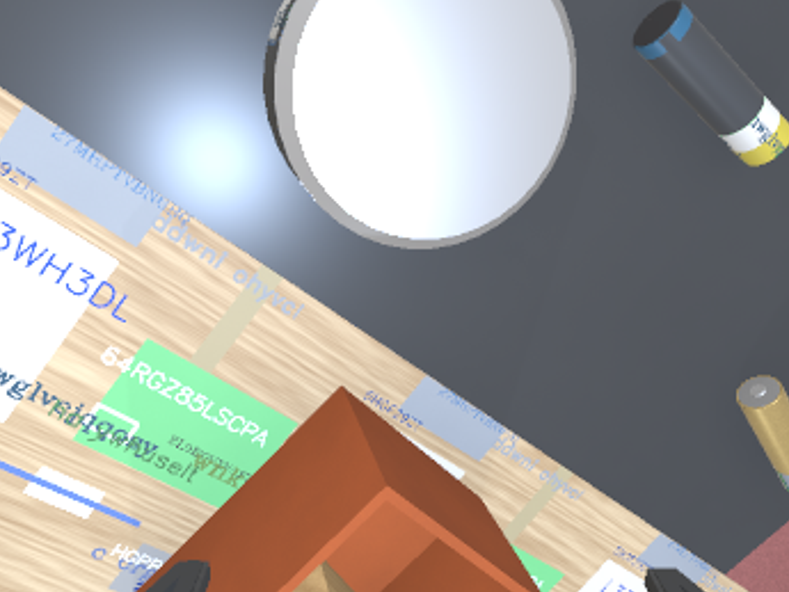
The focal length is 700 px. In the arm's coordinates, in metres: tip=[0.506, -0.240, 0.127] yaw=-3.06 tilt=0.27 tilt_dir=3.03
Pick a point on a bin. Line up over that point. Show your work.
Bin: at (396, 586)
Spot straight below the gripper: (324, 344)
Gap right in the image ≈ 0.027 m
Gap up in the image ≈ -0.107 m
Image right, in the arm's axes = (cos(yaw), sin(yaw)) = (cos(-3.06), sin(-3.06)) = (-0.997, -0.082)
Image up, in the arm's axes = (-sin(yaw), cos(yaw)) = (0.082, -0.997)
Move = gap right · image right + gap up · image up = 0.027 · (-0.997, -0.082) + (-0.107) · (0.082, -0.997) = (-0.036, 0.104) m
Target = tip + move = (0.506, -0.240) + (-0.036, 0.104) = (0.470, -0.136) m
Distance to move = √((-0.036)² + 0.104²) = 0.110 m
Lined up to begin with (within 0.02 m)? 0.110 ≥ 0.02, so no
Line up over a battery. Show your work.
Battery: at (712, 83)
Spot straight below the gripper: (324, 344)
Gap right in the image ≈ 0.124 m
Gap up in the image ≈ 0.087 m
Image right, in the arm's axes = (cos(yaw), sin(yaw)) = (cos(-3.06), sin(-3.06)) = (-0.997, -0.082)
Image up, in the arm's axes = (-sin(yaw), cos(yaw)) = (0.082, -0.997)
Move = gap right · image right + gap up · image up = 0.124 · (-0.997, -0.082) + 0.087 · (0.082, -0.997) = (-0.116, -0.097) m
Target = tip + move = (0.506, -0.240) + (-0.116, -0.097) = (0.390, -0.337) m
Distance to move = √((-0.116)² + (-0.097)²) = 0.151 m
Lined up to begin with (within 0.02 m)? 0.151 ≥ 0.02, so no
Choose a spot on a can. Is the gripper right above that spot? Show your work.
Can: at (421, 81)
Spot straight below the gripper: (324, 344)
Gap right in the image ≈ 0.021 m
Gap up in the image ≈ 0.089 m
Image right, in the arm's axes = (cos(yaw), sin(yaw)) = (cos(-3.06), sin(-3.06)) = (-0.997, -0.082)
Image up, in the arm's axes = (-sin(yaw), cos(yaw)) = (0.082, -0.997)
Move = gap right · image right + gap up · image up = 0.021 · (-0.997, -0.082) + 0.089 · (0.082, -0.997) = (-0.014, -0.090) m
Target = tip + move = (0.506, -0.240) + (-0.014, -0.090) = (0.492, -0.330) m
Distance to move = √((-0.014)² + (-0.090)²) = 0.091 m
Lined up (within 0.02 m)? 0.091 ≥ 0.02, so no
